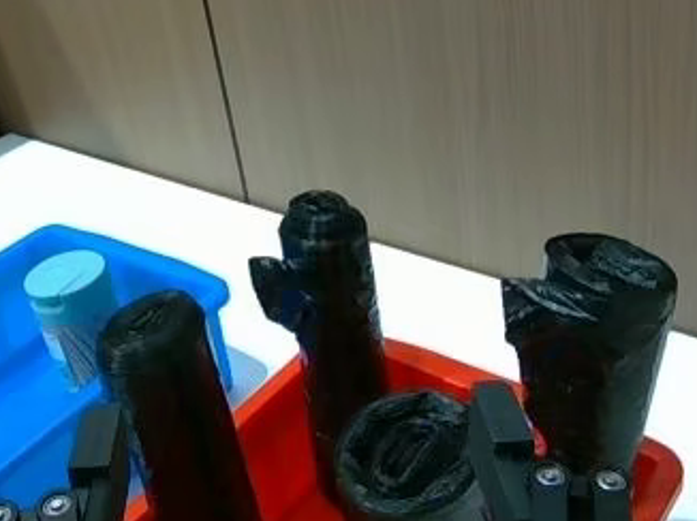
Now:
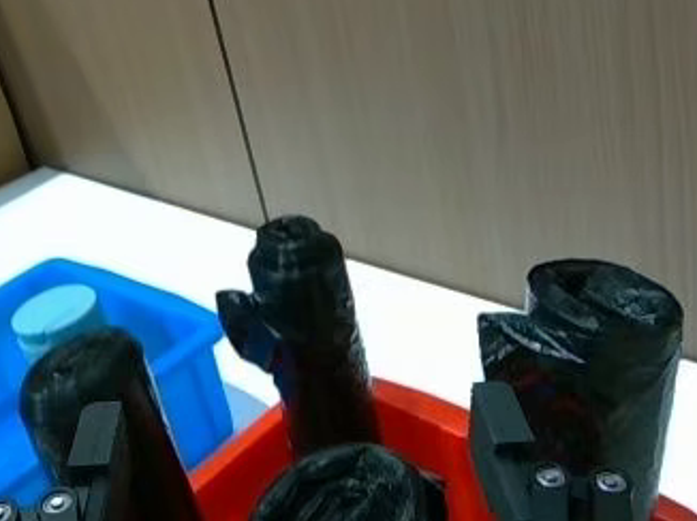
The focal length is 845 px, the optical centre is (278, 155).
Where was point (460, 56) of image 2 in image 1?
[448, 44]
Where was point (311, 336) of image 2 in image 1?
[336, 299]
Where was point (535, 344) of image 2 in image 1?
[554, 305]
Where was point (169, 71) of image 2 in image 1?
[153, 45]
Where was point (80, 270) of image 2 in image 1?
[78, 235]
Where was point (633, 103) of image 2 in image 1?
[607, 93]
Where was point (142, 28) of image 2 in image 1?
[126, 2]
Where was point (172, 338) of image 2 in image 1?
hidden
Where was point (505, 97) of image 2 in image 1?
[489, 82]
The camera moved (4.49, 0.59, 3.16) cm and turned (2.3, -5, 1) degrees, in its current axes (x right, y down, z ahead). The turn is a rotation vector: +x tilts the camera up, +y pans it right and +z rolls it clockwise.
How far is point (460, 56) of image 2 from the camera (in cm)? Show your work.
In image 1: (448, 44)
Lens distortion: small
Corrected for the turn = (448, 44) rotated by (-2.3, 5, -1) degrees = (524, 73)
Disparity in x = 524 - 460 = 64 px
Pixels from centre = 524 - 278 = 246 px
Depth = (focal length · move right - pixels from centre · move ahead) / disparity = (845 · 4.49 - 246 · 3.16) / 64 = (3794.05 - 777.36) / 64 = 3016.69 / 64 = 47.1 cm
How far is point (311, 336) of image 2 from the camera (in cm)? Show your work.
In image 1: (336, 299)
Lens distortion: small
Corrected for the turn = (336, 299) rotated by (-2.3, 5, -1) degrees = (414, 334)
Disparity in x = 414 - 311 = 103 px
Pixels from centre = 414 - 278 = 136 px
Depth = (focal length · move right - pixels from centre · move ahead) / disparity = (845 · 4.49 - 136 · 3.16) / 103 = (3794.05 - 429.76) / 103 = 3364.29 / 103 = 32.7 cm
